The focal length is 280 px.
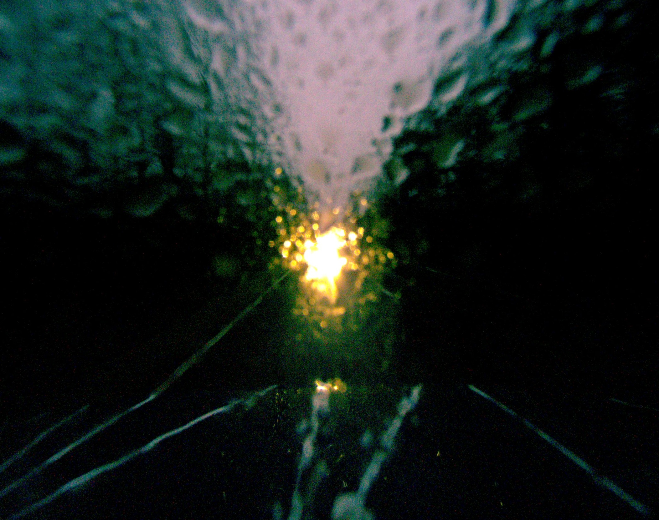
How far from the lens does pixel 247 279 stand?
12.5 metres

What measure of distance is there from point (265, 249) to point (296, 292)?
31.5m

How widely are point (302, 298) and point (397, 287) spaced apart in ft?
10.8

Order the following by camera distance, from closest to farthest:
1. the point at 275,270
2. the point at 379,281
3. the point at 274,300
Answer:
1. the point at 274,300
2. the point at 379,281
3. the point at 275,270

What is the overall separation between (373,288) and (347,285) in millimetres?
1112

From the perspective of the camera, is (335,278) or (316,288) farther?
(335,278)

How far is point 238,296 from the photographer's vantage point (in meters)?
8.91

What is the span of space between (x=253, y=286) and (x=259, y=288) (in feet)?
2.48

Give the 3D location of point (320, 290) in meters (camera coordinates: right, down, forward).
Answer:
(-0.29, 0.96, 9.11)

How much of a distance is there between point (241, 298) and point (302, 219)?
69305 mm

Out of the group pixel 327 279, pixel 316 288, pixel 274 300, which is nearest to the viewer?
pixel 274 300

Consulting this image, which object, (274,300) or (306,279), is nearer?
(274,300)

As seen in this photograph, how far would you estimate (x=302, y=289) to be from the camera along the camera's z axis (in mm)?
9163

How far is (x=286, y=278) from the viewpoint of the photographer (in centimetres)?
1211

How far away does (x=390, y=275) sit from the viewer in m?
12.3

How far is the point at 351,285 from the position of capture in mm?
9656

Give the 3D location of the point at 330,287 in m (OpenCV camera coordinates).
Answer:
(0.03, 0.91, 9.41)

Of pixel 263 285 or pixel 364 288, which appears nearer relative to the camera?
pixel 364 288

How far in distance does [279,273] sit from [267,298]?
19.9 feet

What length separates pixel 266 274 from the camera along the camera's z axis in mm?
14289

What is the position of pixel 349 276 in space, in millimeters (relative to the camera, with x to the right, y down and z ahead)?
(839, 687, 12001)

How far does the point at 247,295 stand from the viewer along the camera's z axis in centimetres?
883

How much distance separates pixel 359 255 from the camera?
24975mm
